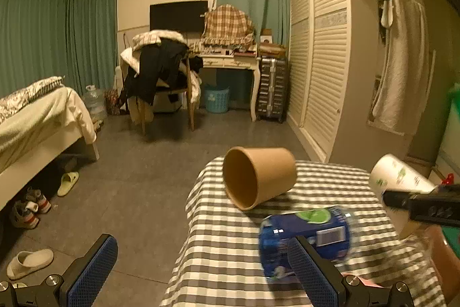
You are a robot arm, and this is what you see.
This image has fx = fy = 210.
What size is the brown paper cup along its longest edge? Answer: 11 centimeters
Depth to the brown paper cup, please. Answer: 26 centimeters
